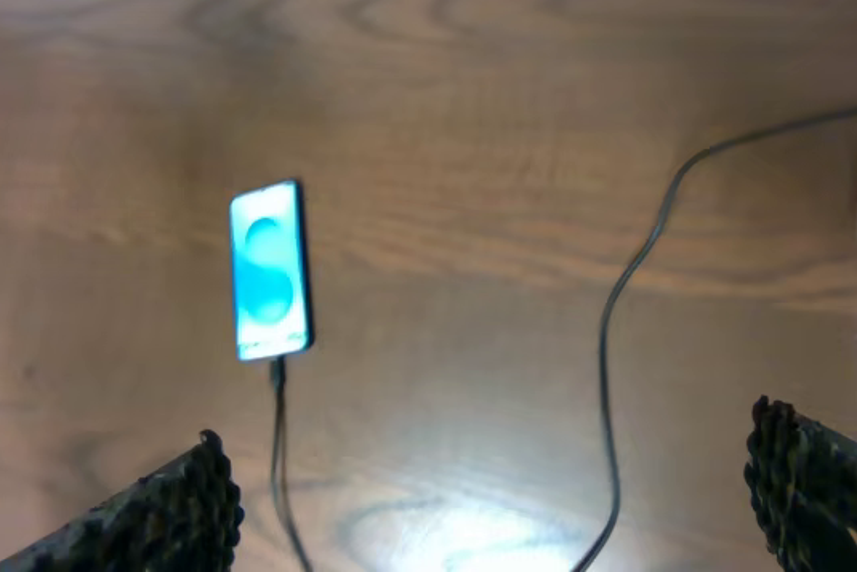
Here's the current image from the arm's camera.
The estimated length of the phone is 157 millimetres.
In this image, the depth of the phone is roughly 484 millimetres.
